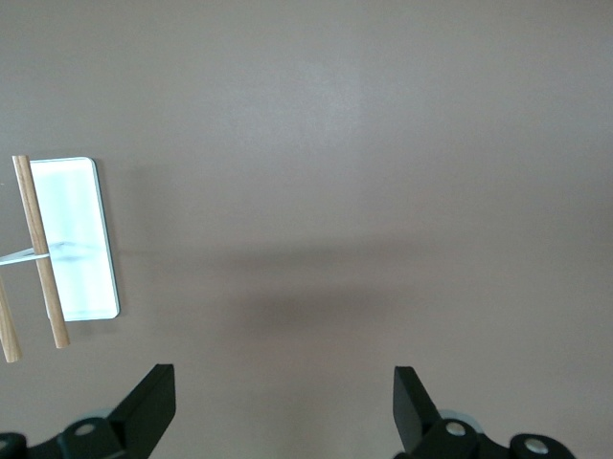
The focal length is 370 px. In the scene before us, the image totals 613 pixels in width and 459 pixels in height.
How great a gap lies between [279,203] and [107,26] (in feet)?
1.060

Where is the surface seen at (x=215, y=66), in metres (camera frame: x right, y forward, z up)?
(-0.126, 0.492, 0.223)

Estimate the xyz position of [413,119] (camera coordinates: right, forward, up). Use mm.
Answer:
(141, 503, 156)

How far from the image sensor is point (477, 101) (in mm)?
498

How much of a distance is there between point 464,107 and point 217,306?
0.450 meters

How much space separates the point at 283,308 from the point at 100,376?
31.4 cm

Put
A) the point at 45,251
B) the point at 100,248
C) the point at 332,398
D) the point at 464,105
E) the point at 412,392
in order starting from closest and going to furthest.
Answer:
the point at 412,392
the point at 45,251
the point at 464,105
the point at 100,248
the point at 332,398

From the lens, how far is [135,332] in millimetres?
567

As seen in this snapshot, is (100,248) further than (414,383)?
Yes

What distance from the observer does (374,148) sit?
1.677 feet

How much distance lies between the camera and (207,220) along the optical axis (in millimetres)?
533

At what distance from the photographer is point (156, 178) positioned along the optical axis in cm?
52.2

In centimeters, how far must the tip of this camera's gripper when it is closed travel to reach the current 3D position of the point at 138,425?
6.4

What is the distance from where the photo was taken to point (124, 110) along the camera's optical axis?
504 mm

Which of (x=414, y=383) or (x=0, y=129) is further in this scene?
(x=0, y=129)

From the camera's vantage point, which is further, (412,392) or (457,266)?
(457,266)

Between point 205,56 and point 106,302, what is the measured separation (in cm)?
38.1

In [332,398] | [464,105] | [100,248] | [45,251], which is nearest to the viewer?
[45,251]

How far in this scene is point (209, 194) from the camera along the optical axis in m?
0.525

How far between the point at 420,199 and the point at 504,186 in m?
0.119

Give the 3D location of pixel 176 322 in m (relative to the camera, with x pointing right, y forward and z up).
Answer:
(-0.202, 0.563, -0.136)

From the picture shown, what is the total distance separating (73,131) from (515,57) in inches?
23.93

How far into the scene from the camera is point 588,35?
48.1 centimetres

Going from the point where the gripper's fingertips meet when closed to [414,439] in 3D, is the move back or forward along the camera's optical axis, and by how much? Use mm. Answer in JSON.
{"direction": "back", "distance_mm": 45}

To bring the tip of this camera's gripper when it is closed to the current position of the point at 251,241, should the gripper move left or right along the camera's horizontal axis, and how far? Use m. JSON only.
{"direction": "left", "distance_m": 0.074}

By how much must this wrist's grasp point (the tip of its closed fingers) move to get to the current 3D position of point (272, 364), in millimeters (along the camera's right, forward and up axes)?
(-47, 412, -142)

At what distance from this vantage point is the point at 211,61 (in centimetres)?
49.1
